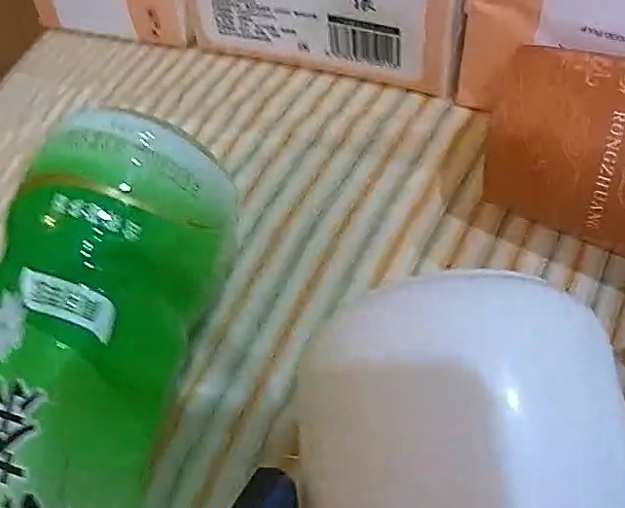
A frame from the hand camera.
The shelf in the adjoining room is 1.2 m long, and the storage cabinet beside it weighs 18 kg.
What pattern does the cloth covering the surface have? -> Multicoloured stripes
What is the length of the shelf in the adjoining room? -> The shelf in the adjoining room is 1.2 m long.
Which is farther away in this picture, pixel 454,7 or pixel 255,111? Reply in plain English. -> Pixel 255,111, by depth.
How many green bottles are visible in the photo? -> There is one green bottle visible.
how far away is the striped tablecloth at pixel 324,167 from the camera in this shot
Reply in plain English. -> Depth: 0.215 meters.
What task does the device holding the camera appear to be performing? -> It appears to be handling or reaching for a smooth white object on a cloth-covered surface.
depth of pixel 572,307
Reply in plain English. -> Roughly 0.109 meters.
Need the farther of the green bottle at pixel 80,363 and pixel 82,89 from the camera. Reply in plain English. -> Pixel 82,89 is the more distant one.
